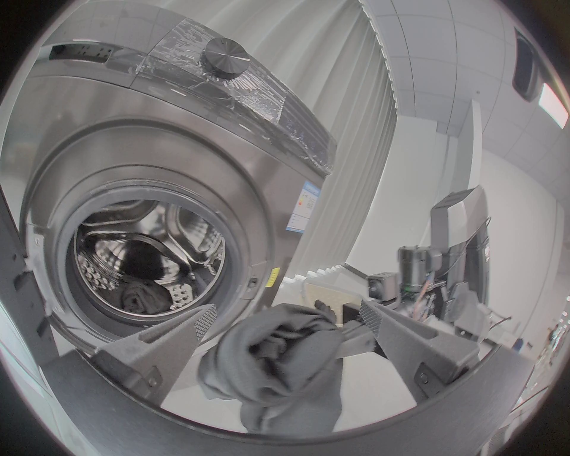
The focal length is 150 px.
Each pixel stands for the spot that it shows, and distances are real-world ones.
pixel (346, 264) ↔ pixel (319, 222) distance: 146 centimetres
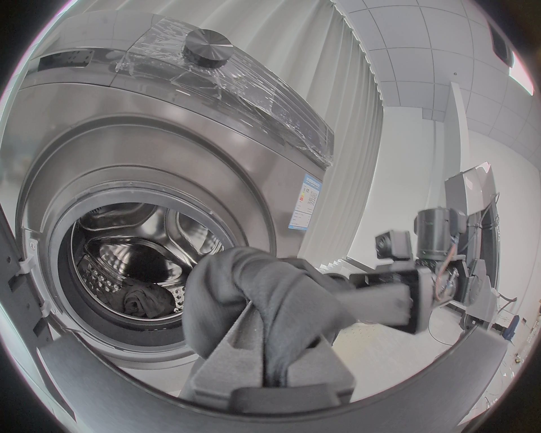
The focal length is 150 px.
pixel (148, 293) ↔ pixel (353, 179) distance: 178 centimetres
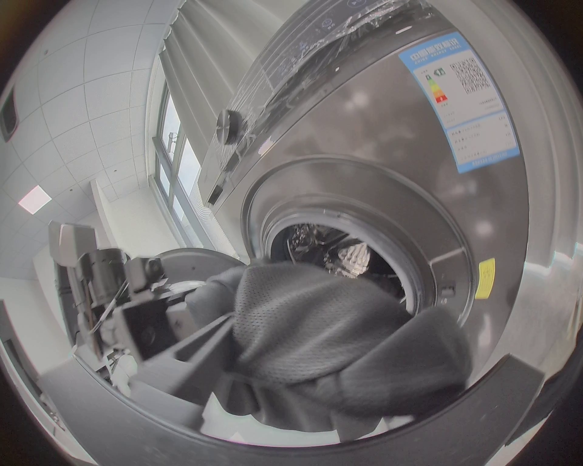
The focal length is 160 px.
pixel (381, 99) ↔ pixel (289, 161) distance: 12 centimetres
